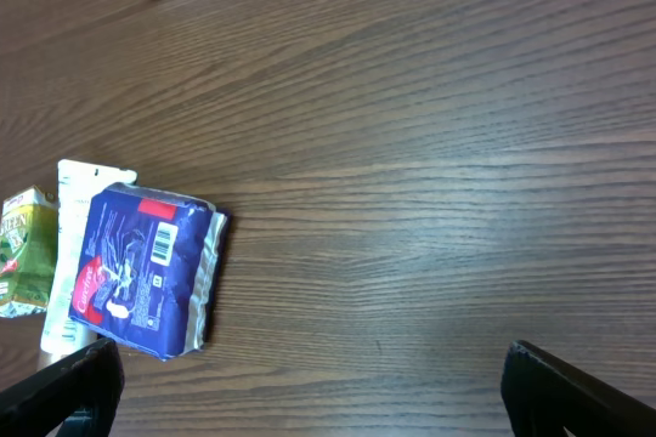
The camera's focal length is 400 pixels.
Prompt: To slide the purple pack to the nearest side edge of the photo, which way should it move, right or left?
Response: Left.

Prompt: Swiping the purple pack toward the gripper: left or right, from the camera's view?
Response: Right.

